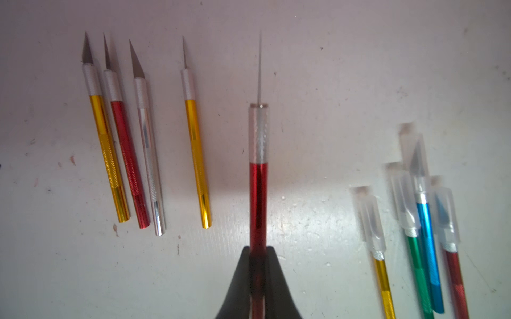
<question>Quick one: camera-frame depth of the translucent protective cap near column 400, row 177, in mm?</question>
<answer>129 mm</answer>
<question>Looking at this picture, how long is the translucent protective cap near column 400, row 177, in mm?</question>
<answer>49 mm</answer>
